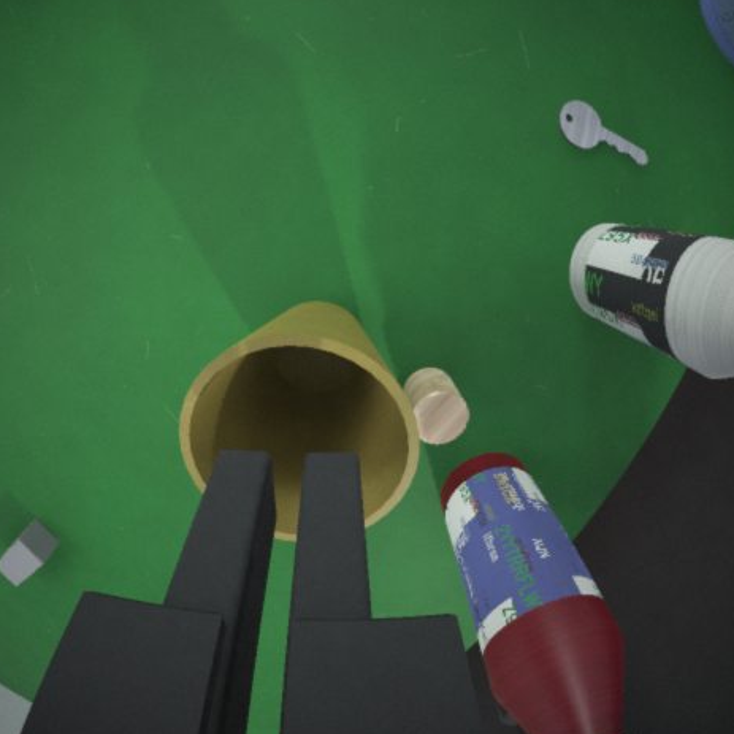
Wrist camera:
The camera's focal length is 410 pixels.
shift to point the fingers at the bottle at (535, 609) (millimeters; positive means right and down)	[81, 63]
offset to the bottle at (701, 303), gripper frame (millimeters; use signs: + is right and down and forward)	[126, -44, 19]
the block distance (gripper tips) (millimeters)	276
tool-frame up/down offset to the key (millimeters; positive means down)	-108
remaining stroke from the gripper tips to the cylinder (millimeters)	76
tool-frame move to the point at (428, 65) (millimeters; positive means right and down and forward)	[52, -128, 114]
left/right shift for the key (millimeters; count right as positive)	134
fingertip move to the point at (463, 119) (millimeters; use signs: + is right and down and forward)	[68, -102, 113]
